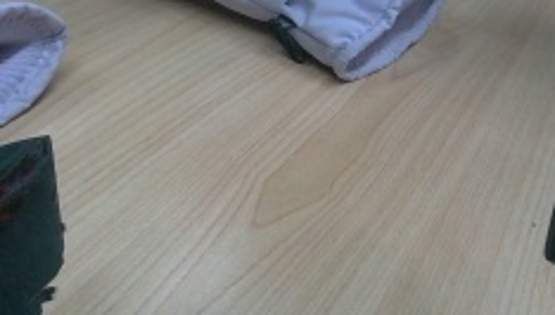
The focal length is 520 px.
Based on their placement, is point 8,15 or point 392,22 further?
point 392,22

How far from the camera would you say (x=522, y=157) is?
0.221 metres

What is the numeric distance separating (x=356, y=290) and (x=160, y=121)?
0.366 ft

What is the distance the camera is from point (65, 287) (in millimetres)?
151

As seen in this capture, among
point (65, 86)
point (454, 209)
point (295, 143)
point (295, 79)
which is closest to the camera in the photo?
point (454, 209)

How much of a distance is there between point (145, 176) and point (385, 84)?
5.22 inches

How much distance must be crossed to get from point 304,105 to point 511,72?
0.407 feet

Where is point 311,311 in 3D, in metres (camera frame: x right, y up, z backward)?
(0.010, -0.045, -0.153)

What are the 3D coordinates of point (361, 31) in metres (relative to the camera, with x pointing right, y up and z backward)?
(0.040, 0.061, -0.249)

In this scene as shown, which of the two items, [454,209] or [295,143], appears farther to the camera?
[295,143]

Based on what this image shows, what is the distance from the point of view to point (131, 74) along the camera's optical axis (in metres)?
0.250

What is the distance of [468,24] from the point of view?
33.0cm

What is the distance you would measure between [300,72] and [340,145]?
6.3cm

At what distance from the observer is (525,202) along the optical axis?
199 mm

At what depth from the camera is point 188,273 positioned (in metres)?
0.159

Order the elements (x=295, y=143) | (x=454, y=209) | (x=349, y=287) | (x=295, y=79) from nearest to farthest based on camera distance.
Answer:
(x=349, y=287) < (x=454, y=209) < (x=295, y=143) < (x=295, y=79)

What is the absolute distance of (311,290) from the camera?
0.159 metres

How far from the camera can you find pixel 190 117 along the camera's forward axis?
0.742 feet

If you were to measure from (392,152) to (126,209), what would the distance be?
0.109 meters

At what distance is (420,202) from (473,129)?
0.204 ft

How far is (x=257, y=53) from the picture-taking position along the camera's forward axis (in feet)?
0.912

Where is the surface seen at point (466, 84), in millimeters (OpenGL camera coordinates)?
(97, 38, -268)

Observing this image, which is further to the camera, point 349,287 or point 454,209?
point 454,209
